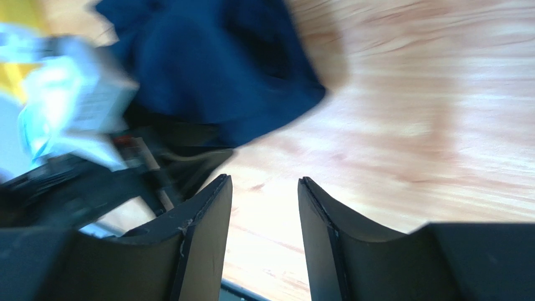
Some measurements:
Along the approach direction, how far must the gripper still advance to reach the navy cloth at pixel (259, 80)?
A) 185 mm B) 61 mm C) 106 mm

C

